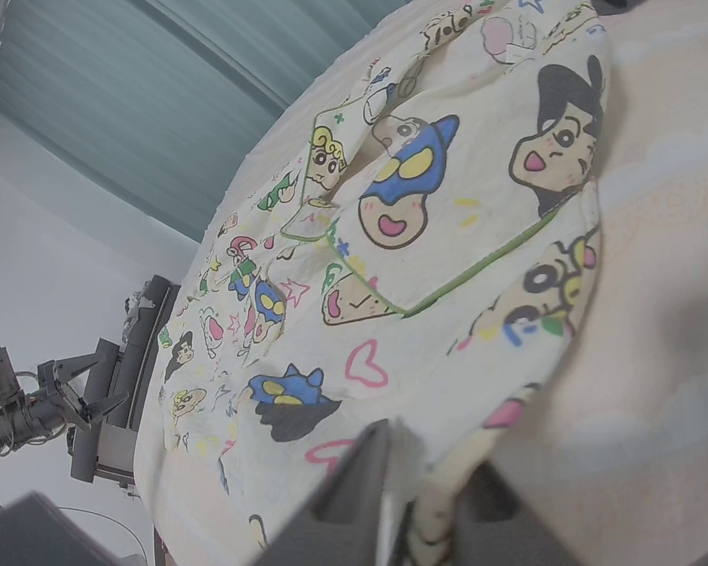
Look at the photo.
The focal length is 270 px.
Which of the point at (614,349) and the point at (338,330) is the camera farther from? The point at (338,330)
Range to the point at (583,365)? 5.6 cm
How far is the point at (448,84) to the point at (199,187)? 216.6 cm
Which is nearer to the camera, would you say: the point at (418,321) or the point at (448,84)? The point at (418,321)
For this image, determine the depth of the point at (199,187). 185.2 cm
Depth to the point at (608,136), please. 6.9 cm
If you stretched a string from the point at (608,136) straight to the point at (418,321), how long would it be? 10.8 cm
